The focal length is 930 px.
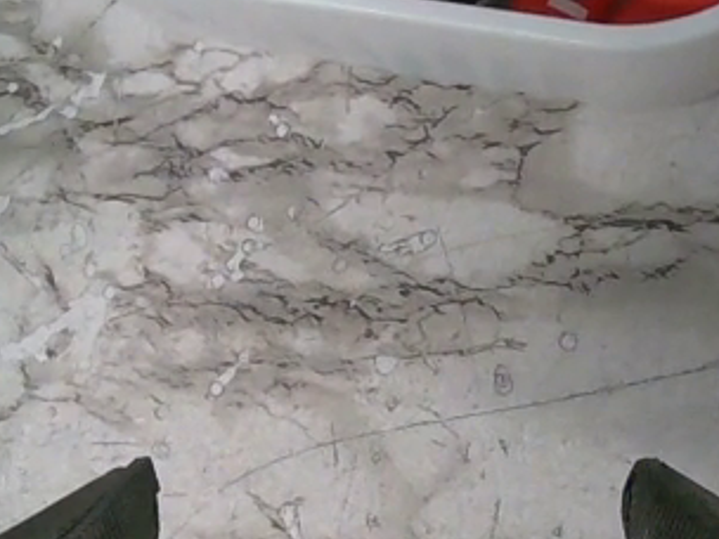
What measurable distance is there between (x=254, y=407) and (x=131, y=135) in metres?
0.109

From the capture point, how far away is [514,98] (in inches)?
11.41

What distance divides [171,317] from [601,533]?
0.504 ft

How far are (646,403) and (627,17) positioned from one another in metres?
0.106

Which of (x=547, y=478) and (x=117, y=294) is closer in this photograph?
(x=547, y=478)

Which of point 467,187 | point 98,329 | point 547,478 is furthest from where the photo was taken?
point 98,329

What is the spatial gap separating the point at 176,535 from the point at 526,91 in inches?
6.84

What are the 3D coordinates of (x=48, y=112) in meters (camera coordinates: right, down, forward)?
(-0.112, -0.056, 0.348)

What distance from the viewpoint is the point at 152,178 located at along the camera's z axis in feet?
1.068

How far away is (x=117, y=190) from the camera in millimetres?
329

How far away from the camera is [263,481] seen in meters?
0.284

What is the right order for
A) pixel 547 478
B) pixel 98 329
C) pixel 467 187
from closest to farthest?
pixel 547 478 < pixel 467 187 < pixel 98 329

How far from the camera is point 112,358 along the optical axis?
0.313 metres

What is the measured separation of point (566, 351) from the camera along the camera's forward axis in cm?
26.4

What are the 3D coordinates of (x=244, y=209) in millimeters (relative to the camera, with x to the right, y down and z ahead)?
(-37, -19, 311)

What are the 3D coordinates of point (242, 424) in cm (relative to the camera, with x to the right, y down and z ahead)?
(-3.7, 4.9, 29.1)

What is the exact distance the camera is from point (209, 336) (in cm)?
30.3

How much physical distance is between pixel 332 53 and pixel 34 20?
0.425 ft

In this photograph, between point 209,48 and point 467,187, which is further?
point 209,48

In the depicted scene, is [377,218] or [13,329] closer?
[377,218]

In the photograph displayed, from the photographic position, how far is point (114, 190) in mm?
330

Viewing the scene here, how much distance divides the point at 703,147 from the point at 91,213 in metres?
0.202

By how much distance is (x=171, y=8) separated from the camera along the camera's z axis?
0.968ft
